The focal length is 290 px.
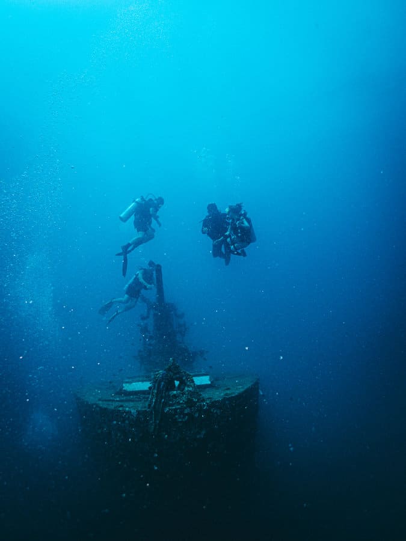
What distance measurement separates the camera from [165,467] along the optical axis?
3.64 metres

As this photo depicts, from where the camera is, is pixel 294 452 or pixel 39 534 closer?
pixel 39 534

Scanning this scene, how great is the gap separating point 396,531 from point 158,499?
4.35 m

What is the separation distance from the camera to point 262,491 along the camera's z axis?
574 cm

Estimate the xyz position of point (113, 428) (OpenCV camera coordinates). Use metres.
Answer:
(-1.15, 2.05, 3.77)

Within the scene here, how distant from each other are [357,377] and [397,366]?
3823 mm

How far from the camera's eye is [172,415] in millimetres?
3484

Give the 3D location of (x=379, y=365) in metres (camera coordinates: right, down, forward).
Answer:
(11.96, 6.45, 19.67)

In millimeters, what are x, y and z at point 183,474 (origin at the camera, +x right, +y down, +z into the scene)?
(-240, 2548, 3629)

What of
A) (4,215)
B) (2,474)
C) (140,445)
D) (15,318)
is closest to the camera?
(140,445)

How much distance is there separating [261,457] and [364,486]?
2.24 metres

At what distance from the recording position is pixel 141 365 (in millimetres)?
6645

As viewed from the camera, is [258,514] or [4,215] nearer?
[258,514]

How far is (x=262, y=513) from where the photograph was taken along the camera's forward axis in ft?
16.9

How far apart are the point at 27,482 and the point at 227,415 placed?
5592mm

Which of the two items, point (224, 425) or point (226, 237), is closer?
point (224, 425)

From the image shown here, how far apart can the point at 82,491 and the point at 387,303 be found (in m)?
35.2

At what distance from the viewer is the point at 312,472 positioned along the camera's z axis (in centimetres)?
681

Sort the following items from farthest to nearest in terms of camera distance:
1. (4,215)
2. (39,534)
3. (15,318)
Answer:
1. (4,215)
2. (15,318)
3. (39,534)

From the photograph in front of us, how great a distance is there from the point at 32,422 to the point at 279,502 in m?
9.10

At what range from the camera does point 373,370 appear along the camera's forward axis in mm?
18891

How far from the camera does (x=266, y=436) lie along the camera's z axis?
8.78 meters

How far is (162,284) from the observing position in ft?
22.2
